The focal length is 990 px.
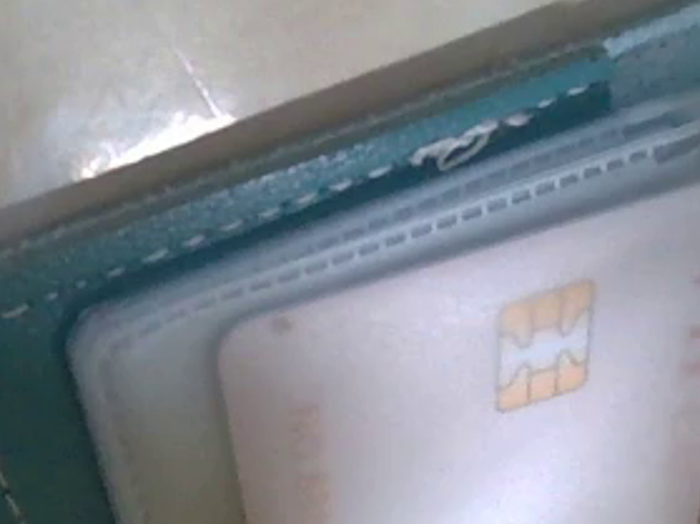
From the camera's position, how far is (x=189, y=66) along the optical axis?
6.6cm

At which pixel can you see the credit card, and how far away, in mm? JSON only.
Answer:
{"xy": [477, 495], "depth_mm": 89}

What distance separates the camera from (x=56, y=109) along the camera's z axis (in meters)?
0.062

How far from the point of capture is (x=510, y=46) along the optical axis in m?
0.080

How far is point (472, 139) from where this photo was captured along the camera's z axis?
0.249 feet

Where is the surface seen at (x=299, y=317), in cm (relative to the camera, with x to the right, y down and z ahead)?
(-0.4, 0.4, 7.2)

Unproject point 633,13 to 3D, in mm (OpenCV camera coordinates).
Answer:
(24, -21, 86)

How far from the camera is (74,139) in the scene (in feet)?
0.208

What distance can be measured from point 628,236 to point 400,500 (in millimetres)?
29

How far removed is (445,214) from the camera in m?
0.074

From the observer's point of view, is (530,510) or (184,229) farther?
(530,510)

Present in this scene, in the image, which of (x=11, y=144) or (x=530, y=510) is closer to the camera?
(x=11, y=144)

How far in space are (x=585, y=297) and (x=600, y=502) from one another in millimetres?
25

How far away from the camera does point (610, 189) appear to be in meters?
0.080

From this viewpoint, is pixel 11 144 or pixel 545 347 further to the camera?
pixel 545 347

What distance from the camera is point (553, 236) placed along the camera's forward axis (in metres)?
0.079

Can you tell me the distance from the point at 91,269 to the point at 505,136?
33mm
